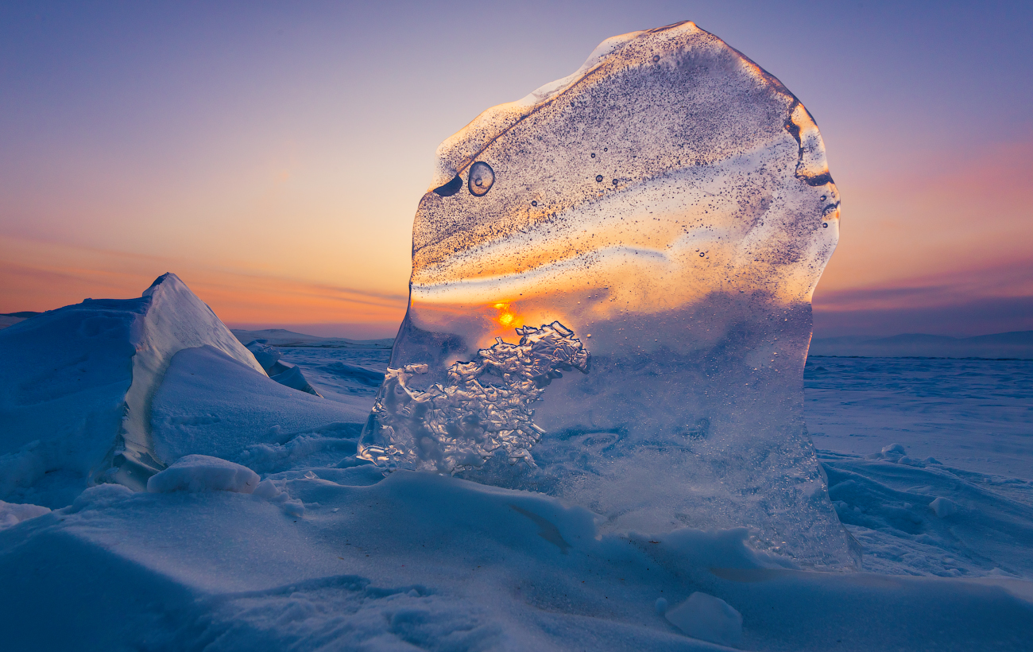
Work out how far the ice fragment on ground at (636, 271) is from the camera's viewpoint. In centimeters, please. 81.6
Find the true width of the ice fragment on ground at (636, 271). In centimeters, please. 70.0
